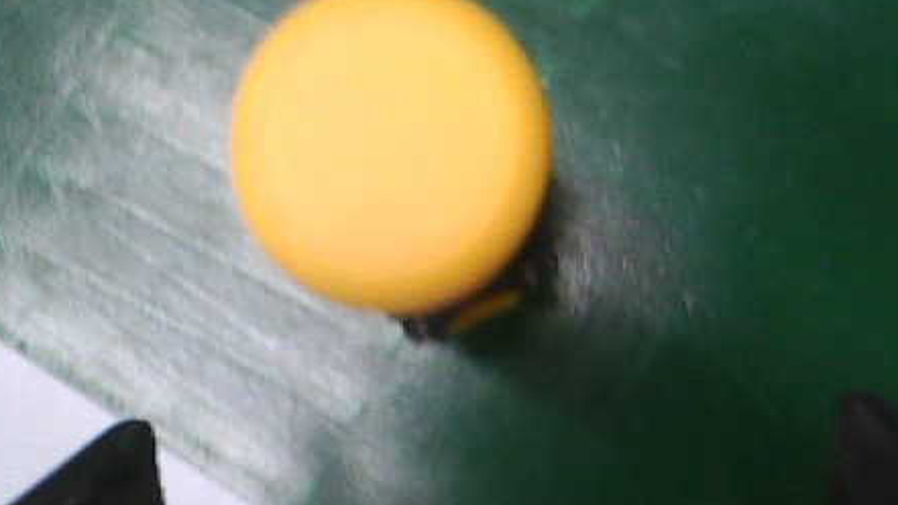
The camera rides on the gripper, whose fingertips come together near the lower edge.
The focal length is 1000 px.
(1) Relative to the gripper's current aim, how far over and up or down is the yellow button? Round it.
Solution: Left: 1 cm, up: 4 cm.
